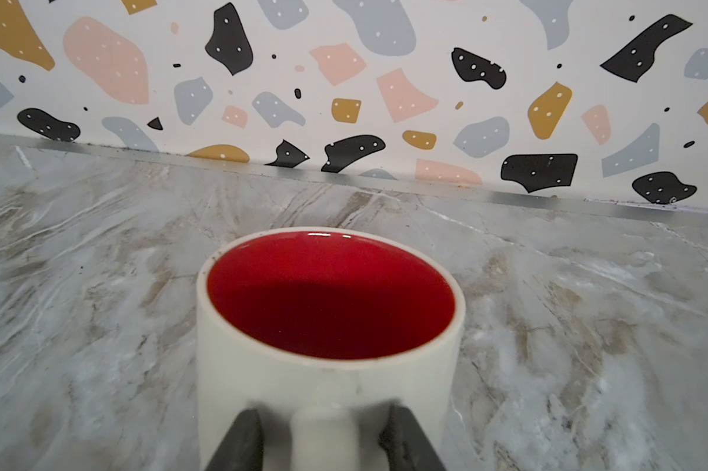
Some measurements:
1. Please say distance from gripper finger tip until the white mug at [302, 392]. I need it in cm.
1.8
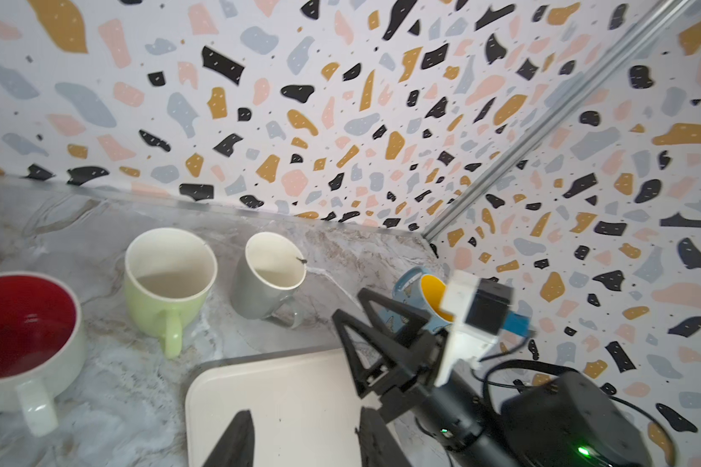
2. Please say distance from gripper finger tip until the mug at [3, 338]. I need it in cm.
31.5
